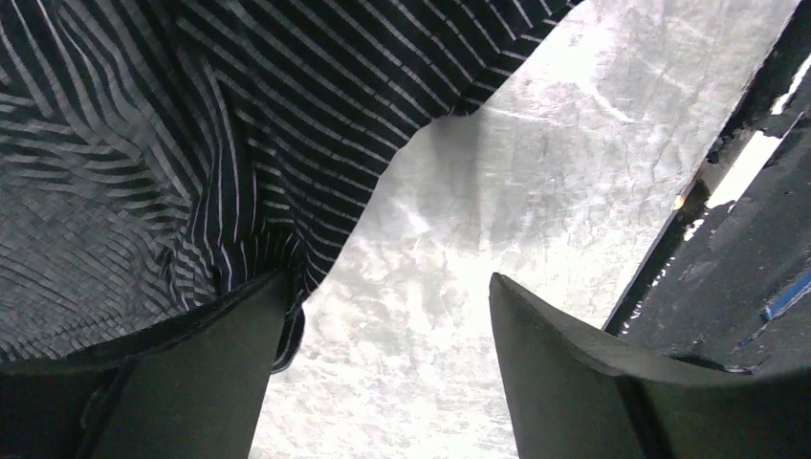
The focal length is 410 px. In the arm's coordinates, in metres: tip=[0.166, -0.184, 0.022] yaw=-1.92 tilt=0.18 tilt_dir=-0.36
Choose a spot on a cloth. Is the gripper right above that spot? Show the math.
Cloth: pixel (209, 119)
Spot straight below the gripper: (389, 245)
Offset right in the picture ≈ -0.053 m
Offset up in the picture ≈ 0.055 m
Picture right, in the arm's axes = (cos(yaw), sin(yaw)) = (cos(-1.92), sin(-1.92)) = (-0.342, -0.940)
Picture up, in the arm's axes = (-sin(yaw), cos(yaw)) = (0.940, -0.342)
Move = offset right × picture right + offset up × picture up = -0.053 × (-0.342, -0.940) + 0.055 × (0.940, -0.342) = (0.070, 0.031) m
New position = tip + move = (0.166, -0.184) + (0.070, 0.031) = (0.236, -0.153) m
Distance to move = √(0.070² + 0.031²) = 0.077 m
Lined up (within 0.02 m)? 0.077 ≥ 0.02, so no
